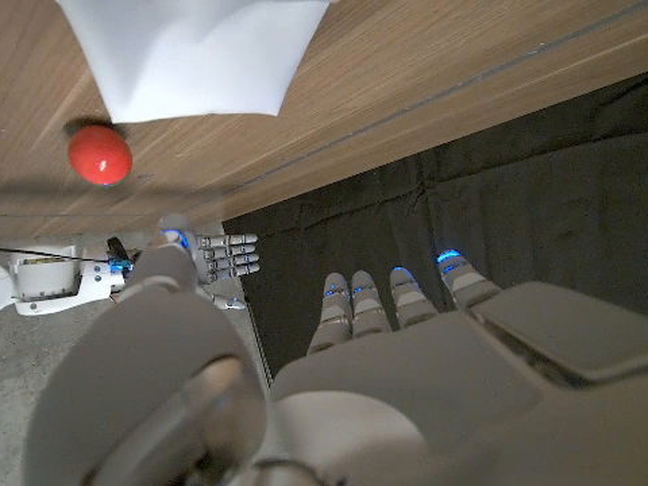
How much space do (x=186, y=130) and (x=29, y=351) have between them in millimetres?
707

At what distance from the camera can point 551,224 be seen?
69.0 centimetres

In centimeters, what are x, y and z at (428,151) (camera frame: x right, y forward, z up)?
(24.5, 76.8, 19.9)

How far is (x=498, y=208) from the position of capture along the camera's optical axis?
72.7cm

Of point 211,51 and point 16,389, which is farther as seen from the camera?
point 16,389

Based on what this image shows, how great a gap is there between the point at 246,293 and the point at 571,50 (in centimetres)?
107.5

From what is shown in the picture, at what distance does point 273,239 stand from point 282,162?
0.532 m

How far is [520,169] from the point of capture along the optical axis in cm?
69.6

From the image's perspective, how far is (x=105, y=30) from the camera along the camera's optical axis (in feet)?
0.434

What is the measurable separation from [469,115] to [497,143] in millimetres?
198

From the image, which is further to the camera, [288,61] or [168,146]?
[168,146]

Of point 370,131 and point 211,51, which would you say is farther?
point 370,131

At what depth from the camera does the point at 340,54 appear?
0.290m

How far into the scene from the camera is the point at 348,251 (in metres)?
0.923

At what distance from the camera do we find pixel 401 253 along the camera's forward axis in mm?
849

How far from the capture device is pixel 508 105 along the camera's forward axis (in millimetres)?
554

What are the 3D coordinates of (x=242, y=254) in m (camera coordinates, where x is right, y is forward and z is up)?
(-0.167, 0.587, -0.022)

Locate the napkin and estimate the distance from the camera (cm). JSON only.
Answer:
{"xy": [193, 54], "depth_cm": 17.3}
